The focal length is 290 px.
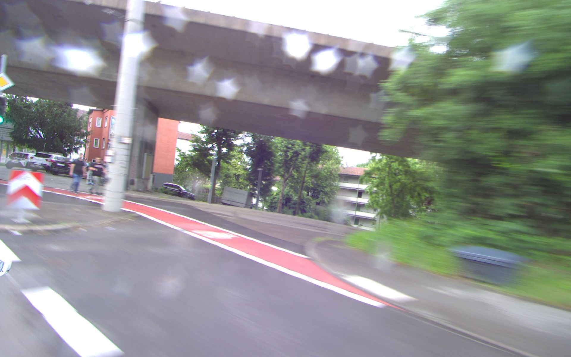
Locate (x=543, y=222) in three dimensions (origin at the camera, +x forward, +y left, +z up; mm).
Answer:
(7661, -6701, -917)

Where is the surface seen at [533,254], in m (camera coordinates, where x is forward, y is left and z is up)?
(7.06, -5.93, -1.58)

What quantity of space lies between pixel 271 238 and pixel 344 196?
51667mm

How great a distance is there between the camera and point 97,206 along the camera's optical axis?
438 inches

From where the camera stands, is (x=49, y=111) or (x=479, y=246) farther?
(x=49, y=111)

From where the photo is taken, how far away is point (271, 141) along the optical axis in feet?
114

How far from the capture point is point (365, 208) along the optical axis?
59824 mm

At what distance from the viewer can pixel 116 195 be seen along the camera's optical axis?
31.9 ft

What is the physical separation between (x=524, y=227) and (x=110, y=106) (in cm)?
2877

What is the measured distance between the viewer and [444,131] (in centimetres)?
867

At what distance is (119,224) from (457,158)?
982 centimetres

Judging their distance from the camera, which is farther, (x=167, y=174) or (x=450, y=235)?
(x=167, y=174)

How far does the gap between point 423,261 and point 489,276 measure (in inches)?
59.3

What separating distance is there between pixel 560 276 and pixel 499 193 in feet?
8.60

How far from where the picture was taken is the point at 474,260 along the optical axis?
6.13m

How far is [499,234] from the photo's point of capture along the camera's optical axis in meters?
7.40

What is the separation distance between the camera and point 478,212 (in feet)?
29.5

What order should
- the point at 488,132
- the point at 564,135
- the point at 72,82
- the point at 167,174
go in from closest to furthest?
the point at 564,135 < the point at 488,132 < the point at 72,82 < the point at 167,174

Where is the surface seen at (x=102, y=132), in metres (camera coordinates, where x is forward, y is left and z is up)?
(40.52, 25.42, 7.13)

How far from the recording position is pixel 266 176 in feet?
115

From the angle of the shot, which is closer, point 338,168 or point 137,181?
point 137,181

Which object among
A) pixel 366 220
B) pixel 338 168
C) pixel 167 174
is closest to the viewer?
pixel 167 174

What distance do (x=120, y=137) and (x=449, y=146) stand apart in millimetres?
10404
